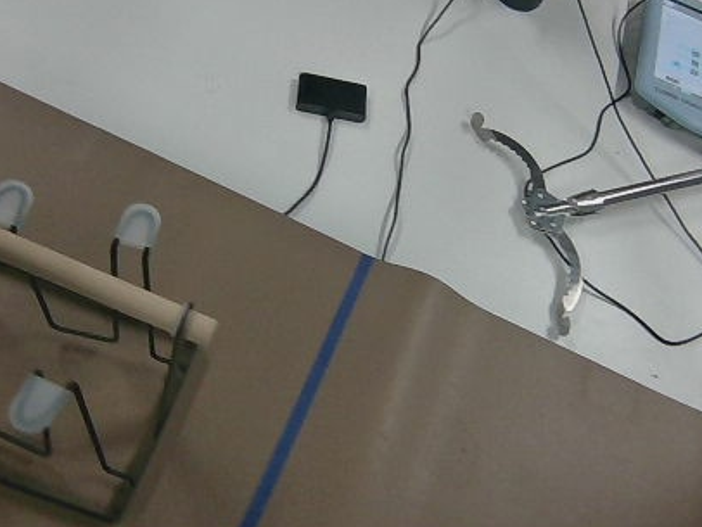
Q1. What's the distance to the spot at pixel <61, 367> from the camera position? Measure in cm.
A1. 51.8

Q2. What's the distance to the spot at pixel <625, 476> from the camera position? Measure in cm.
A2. 64.1

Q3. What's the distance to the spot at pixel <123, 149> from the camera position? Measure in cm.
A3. 59.5

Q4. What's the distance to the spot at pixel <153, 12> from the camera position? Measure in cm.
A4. 78.8

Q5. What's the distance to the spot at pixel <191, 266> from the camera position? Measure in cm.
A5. 57.8

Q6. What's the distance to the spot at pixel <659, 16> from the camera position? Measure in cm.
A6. 99.2

